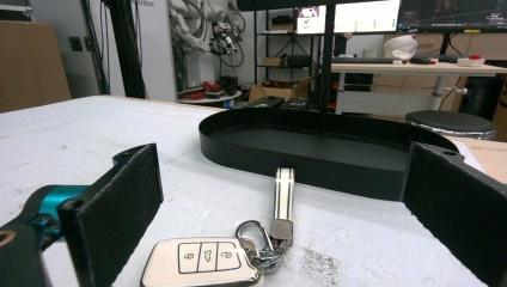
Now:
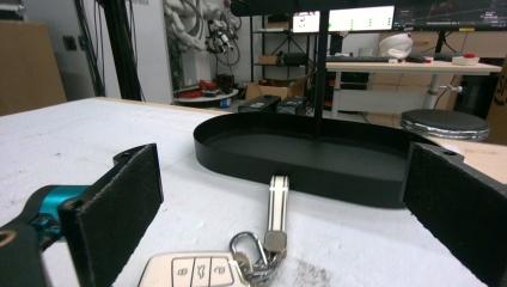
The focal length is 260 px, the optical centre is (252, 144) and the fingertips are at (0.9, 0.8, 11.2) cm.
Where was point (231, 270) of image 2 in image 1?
[238, 256]
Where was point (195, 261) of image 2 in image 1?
[201, 246]
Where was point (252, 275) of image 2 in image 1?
[259, 259]
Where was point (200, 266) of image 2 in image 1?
[206, 250]
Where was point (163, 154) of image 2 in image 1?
[168, 148]
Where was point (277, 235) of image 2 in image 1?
[284, 223]
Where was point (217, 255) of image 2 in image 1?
[223, 241]
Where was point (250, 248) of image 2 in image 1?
[256, 236]
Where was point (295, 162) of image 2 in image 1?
[301, 154]
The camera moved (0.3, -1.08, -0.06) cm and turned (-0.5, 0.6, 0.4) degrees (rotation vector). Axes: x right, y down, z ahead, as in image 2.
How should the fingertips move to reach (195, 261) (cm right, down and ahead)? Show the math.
Match in image 1: (201, 246)
Lens distortion: small
Without the rotation = (201, 246) rotated by (0.5, -0.6, -0.4) degrees = (199, 244)
Shift in y = 244 - 261 = -17 px
Pixels from centre = 244 - 144 = 100 px
Depth = (focal length * move down - pixels from centre * move ahead) / shift = (260 * (-1.08) - 100 * (-0.06)) / (-17) = (-280.8 - (-6)) / (-17) = -274.8 / (-17) = 16.2 cm
Right of the camera = (x - centre x) * depth / focal length = (195 - 252) * 16.2 / 260 = -3.6 cm
Down from the camera = (y - centre y) * depth / focal length = (261 - 144) * 16.2 / 260 = 7.3 cm
Offset = (right, down, depth) - fingertips = (-3.6, 7.3, 16.2) - (0.9, 0.8, 11.2) = (-4.5, 6.5, 5.0) cm
Would closing now pinch that exact spot? no
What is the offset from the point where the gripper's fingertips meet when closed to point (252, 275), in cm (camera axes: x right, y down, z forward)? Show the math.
Match in image 1: (259, 259)
Lens distortion: small
Without the rotation = (259, 259) rotated by (0.5, -0.6, -0.4) degrees = (257, 256)
Shift in y = 256 - 275 = -19 px
Pixels from centre = 256 - 144 = 112 px
Depth = (focal length * move down - pixels from centre * move ahead) / shift = (260 * (-1.08) - 112 * (-0.06)) / (-19) = (-280.8 - (-6.72)) / (-19) = -274.08 / (-19) = 14.4 cm
Right of the camera = (x - centre x) * depth / focal length = (252 - 252) * 14.4 / 260 = 0.0 cm
Down from the camera = (y - centre y) * depth / focal length = (275 - 144) * 14.4 / 260 = 7.3 cm
Offset = (right, down, depth) - fingertips = (0.0, 7.3, 14.4) - (0.9, 0.8, 11.2) = (-0.9, 6.5, 3.2) cm
Would closing now pinch that exact spot? no
